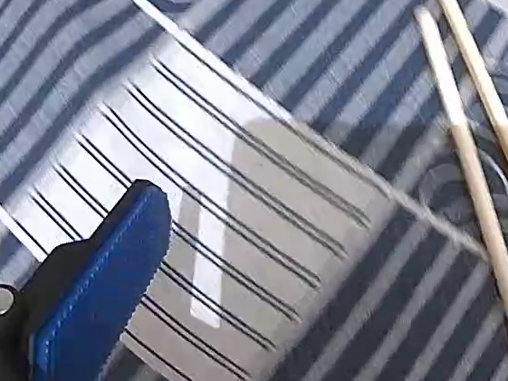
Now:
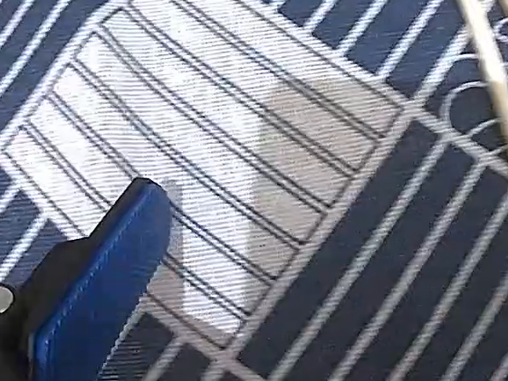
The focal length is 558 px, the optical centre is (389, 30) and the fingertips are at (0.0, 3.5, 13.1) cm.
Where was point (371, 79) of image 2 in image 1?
[355, 163]
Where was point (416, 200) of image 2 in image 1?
[400, 277]
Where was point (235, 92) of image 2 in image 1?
[233, 173]
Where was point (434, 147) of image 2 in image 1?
[413, 227]
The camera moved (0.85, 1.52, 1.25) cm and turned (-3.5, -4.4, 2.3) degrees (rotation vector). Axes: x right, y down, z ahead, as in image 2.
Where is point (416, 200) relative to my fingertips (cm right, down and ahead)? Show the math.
Same point in image 1: (400, 277)
Lens distortion: too large to triangulate
Depth by eye ≈ 12.4 cm
Right of the camera = (x - centre x) × depth / focal length = (416 - 389) × 12.4 / 558 = 0.6 cm
Down from the camera = (y - centre y) × depth / focal length = (200 - 30) × 12.4 / 558 = 3.8 cm
Offset = (right, down, depth) - fingertips = (0.6, 3.8, 12.4) - (0.0, 3.5, 13.1) = (0.6, 0.3, -0.7) cm
If I closed now, would that point be between the fingertips? yes
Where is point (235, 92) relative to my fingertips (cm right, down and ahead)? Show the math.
Same point in image 1: (233, 173)
Lens distortion: large, but it mostly cancels out here
Without the rotation = (233, 173) rotated by (3.5, 4.4, -2.3) degrees = (285, 140)
Disparity in x = 285 - 235 = 50 px
Pixels from centre = 285 - 389 = -104 px
Depth = (focal length × move right - pixels from centre × move ahead) / disparity = (558 × 0.85 - (-104) × 1.25) / 50 = (474.3 - (-130)) / 50 = 604.3 / 50 = 12.1 cm
Right of the camera = (x - centre x) × depth / focal length = (235 - 389) × 12.1 / 558 = -3.3 cm
Down from the camera = (y - centre y) × depth / focal length = (92 - 30) × 12.1 / 558 = 1.3 cm
Offset = (right, down, depth) - fingertips = (-3.3, 1.3, 12.1) - (0.0, 3.5, 13.1) = (-3.3, -2.2, -1.0) cm
If I closed now, would that point be between the fingertips? no
